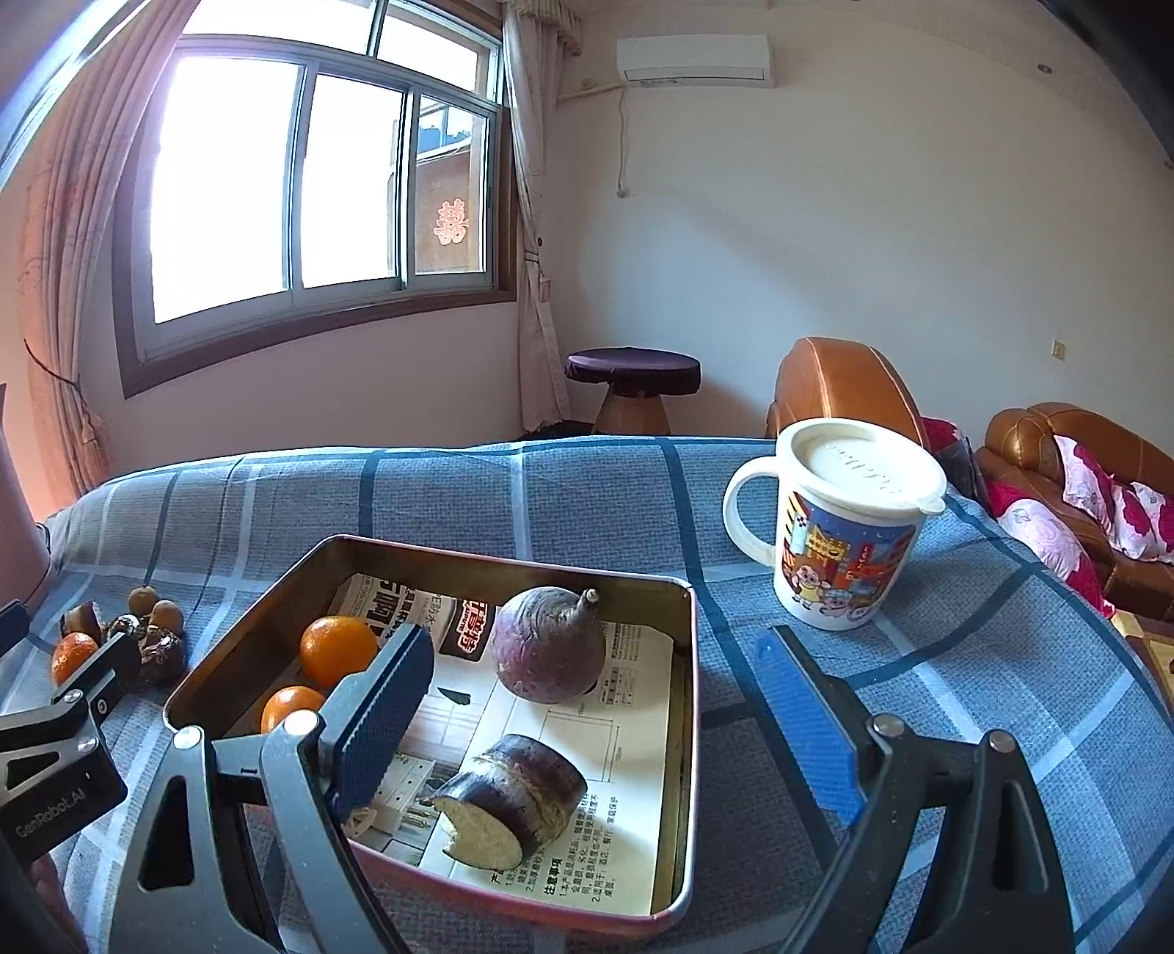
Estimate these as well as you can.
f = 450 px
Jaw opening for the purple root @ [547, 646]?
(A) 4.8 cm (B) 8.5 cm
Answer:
A
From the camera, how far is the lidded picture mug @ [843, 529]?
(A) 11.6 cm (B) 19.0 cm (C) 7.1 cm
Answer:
B
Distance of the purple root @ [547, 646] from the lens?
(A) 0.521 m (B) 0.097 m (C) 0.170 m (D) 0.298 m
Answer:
C
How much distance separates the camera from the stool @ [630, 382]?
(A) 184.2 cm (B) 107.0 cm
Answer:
A
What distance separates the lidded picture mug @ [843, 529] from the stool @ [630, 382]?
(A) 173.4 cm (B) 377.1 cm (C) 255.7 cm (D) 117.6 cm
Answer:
A
